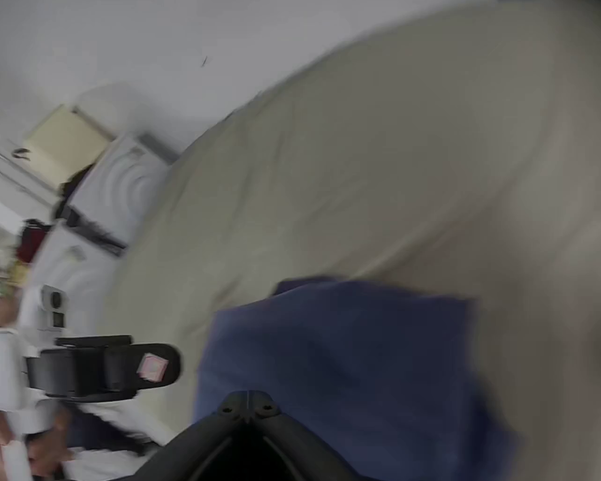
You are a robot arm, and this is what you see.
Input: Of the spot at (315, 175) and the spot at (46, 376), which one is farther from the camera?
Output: spot at (315, 175)
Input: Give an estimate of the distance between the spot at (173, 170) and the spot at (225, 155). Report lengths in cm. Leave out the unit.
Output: 74.9
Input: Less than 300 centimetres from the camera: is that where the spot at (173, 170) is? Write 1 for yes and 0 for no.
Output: 1
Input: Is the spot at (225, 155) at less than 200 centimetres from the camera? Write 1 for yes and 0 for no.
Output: 1
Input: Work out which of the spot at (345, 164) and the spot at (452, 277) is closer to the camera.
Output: spot at (452, 277)
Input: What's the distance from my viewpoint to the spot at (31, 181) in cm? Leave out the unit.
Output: 128.5
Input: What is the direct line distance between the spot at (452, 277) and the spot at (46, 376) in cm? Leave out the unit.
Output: 29.7
